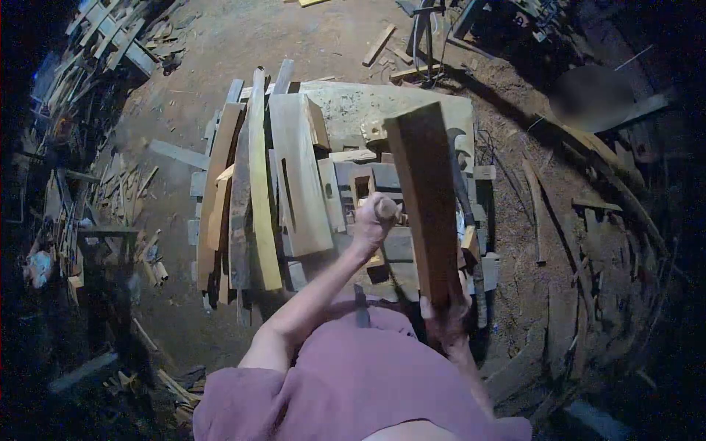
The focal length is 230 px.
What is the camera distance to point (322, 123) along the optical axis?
2.099ft

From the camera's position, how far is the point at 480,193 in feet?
4.412

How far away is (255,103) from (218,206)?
0.304 metres

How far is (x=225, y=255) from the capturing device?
0.534 meters

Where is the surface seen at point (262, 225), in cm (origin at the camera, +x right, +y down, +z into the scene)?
(-22.5, 1.1, 53.3)

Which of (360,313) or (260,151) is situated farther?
(260,151)

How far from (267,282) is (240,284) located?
10.0 cm

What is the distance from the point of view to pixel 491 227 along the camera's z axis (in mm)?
1337

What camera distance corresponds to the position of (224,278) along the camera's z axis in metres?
0.542

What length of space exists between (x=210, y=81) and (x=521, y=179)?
2531 millimetres

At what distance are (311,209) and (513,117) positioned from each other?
1.843m

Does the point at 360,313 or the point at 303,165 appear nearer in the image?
the point at 360,313

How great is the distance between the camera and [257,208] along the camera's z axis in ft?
1.752

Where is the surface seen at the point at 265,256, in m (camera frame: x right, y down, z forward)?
(-0.218, 0.088, 0.530)

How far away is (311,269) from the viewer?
0.609m

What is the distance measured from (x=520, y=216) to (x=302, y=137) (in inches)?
60.42

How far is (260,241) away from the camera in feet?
1.739

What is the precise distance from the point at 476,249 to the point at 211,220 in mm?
734

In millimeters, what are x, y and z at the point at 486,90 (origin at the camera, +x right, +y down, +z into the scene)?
(1072, -1056, 1364)

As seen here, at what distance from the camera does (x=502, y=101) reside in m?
1.377
